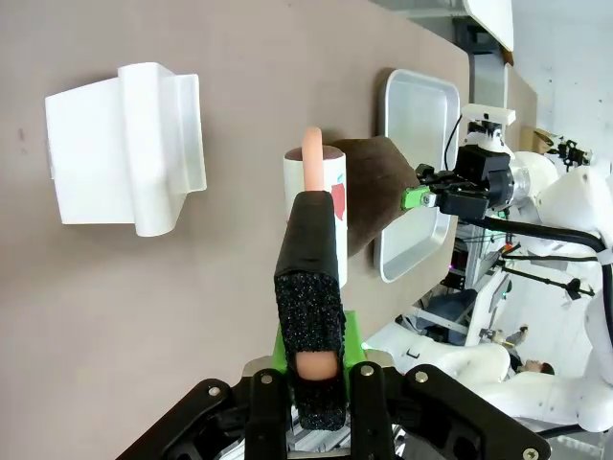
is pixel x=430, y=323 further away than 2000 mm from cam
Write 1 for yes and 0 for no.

1

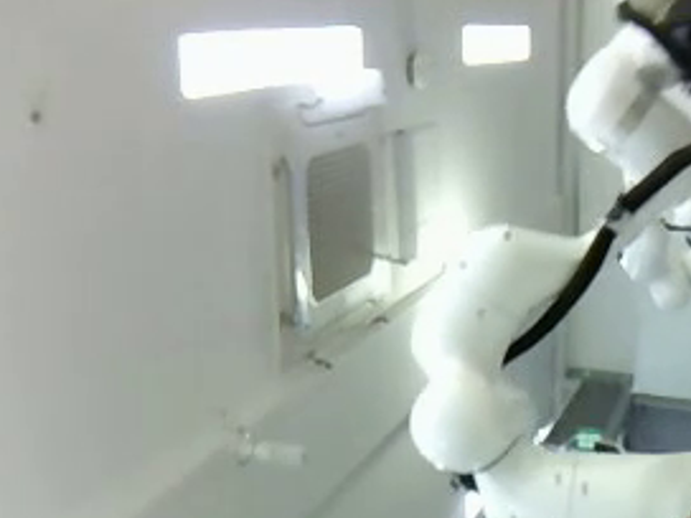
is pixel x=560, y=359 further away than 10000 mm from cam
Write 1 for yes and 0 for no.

0

